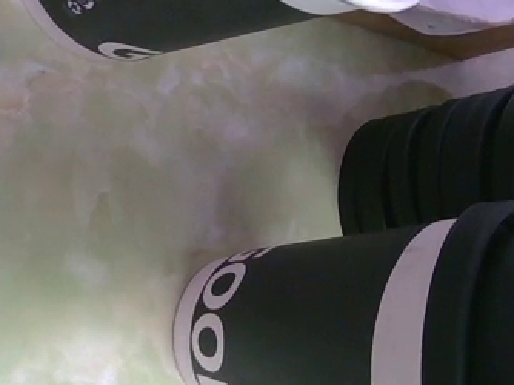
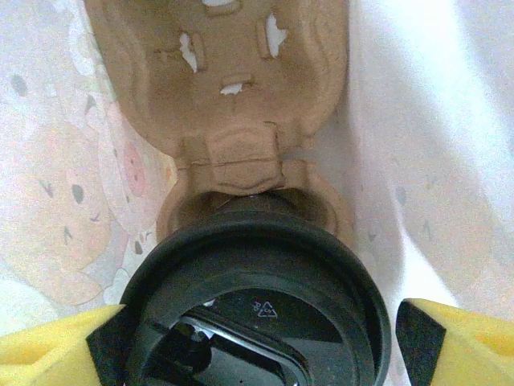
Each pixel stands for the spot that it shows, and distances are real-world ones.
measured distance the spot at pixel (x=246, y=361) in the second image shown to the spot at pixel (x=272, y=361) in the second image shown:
0.7 cm
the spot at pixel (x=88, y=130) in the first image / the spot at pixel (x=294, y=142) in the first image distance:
10.7 cm
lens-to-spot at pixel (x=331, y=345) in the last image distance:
8.6 cm
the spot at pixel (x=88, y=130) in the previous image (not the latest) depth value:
20.4 cm
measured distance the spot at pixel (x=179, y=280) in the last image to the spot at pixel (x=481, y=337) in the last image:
7.4 cm
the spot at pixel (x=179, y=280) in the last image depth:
8.7 cm
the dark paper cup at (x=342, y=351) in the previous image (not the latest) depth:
15.9 cm
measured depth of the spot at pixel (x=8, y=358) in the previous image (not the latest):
17.7 cm
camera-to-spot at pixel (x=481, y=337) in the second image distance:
6.9 cm
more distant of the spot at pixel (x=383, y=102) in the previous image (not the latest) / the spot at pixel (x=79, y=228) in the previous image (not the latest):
the spot at pixel (x=383, y=102) in the previous image (not the latest)
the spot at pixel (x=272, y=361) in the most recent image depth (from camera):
8.9 cm
